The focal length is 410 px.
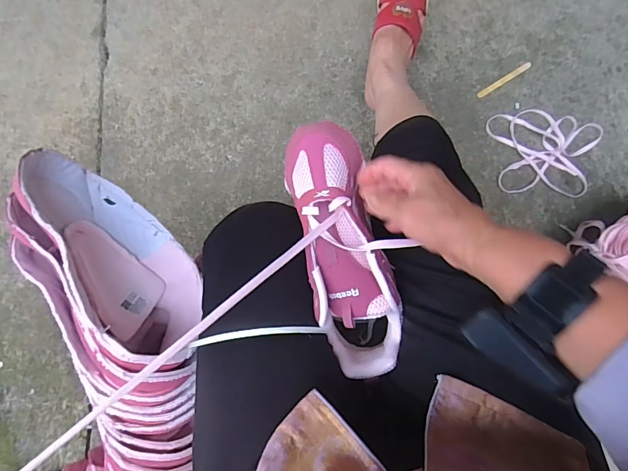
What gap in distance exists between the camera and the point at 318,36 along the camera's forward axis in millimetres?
812

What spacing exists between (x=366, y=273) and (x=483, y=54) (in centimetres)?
60.7

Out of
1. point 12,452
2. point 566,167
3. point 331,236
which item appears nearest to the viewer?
point 331,236

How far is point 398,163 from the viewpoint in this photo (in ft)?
1.132

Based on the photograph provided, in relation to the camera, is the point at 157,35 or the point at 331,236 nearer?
the point at 331,236

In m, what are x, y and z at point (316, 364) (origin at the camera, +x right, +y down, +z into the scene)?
(0.002, 0.130, 0.411)

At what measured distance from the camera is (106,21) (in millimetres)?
878

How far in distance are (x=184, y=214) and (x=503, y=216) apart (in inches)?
23.74

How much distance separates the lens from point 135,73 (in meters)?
0.850

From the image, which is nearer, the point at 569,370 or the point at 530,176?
the point at 569,370

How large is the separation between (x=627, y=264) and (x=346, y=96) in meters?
0.533

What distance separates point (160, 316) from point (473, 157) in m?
0.599

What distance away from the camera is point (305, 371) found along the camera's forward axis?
37.9 centimetres

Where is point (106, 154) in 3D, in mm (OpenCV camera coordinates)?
(-431, -167, 842)

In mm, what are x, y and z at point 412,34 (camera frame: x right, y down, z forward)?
(168, -343, 692)

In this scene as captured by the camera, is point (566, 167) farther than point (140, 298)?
Yes

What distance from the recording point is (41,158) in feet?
1.301

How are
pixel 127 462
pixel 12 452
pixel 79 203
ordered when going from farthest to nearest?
pixel 12 452 → pixel 127 462 → pixel 79 203

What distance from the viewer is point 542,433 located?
0.312 metres

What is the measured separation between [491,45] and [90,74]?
820 millimetres

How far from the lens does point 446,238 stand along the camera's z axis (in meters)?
0.305

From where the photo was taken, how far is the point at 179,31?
2.792ft

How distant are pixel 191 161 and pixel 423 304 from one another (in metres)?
0.593
